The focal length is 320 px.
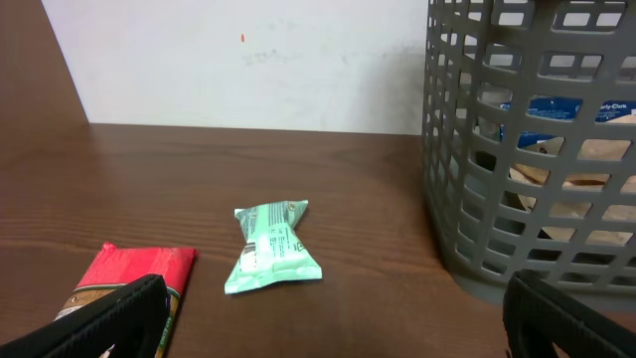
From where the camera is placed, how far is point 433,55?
31.7cm

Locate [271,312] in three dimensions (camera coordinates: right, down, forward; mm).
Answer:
(-43, 119, 288)

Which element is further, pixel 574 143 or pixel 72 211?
pixel 72 211

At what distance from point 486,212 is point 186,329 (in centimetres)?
26.2

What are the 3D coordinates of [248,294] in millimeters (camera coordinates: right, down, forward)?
(-67, 109, 304)

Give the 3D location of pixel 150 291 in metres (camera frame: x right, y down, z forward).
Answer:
(-0.045, 0.030, 0.085)

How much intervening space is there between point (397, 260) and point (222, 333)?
7.30 inches

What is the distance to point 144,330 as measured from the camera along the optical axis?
0.085 m

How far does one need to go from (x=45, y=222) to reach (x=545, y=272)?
545 mm

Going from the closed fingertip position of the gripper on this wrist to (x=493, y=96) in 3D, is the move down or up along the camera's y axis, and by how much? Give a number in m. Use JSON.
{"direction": "up", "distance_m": 0.088}

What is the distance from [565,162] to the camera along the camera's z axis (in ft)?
0.632

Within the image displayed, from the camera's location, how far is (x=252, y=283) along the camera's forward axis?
29.5 cm

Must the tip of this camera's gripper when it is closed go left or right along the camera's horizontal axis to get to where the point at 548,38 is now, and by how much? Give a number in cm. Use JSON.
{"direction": "right", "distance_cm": 11.8}

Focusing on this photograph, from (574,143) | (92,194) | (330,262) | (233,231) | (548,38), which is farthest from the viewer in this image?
(92,194)

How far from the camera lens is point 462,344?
0.260m

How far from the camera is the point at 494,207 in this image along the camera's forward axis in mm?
233

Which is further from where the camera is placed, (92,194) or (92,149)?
(92,149)

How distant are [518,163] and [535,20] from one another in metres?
0.094

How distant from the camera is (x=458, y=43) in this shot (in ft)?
0.774

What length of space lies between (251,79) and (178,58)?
0.143 meters

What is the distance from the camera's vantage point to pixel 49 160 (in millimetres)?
545

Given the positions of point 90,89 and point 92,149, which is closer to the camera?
point 92,149

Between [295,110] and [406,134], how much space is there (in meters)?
0.221

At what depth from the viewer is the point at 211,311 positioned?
28.9 centimetres

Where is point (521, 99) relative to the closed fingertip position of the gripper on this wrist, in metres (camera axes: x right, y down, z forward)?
(0.118, -0.080, 0.090)

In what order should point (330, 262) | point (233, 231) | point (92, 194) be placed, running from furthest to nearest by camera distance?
point (92, 194) → point (233, 231) → point (330, 262)

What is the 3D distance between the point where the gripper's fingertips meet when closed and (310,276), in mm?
214
